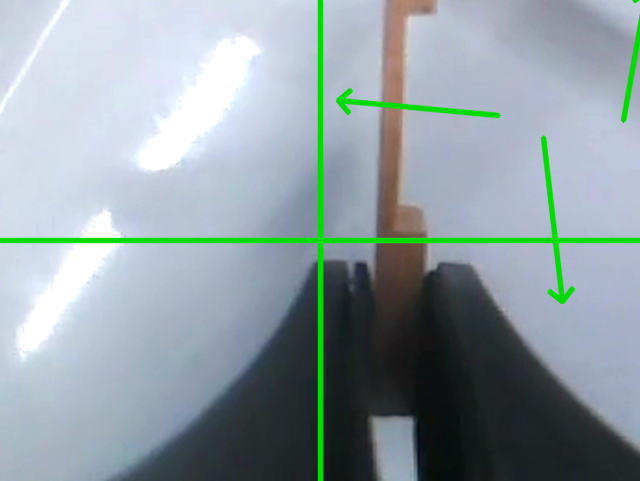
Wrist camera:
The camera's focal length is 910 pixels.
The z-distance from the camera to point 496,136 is 6in.
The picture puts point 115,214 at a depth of 7in.
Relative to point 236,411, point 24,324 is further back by 4in.
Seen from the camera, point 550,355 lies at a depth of 7in.
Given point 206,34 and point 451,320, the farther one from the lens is point 206,34.
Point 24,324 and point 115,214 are 1in apart.
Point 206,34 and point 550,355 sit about 3in from each other.
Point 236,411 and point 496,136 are 4in apart.
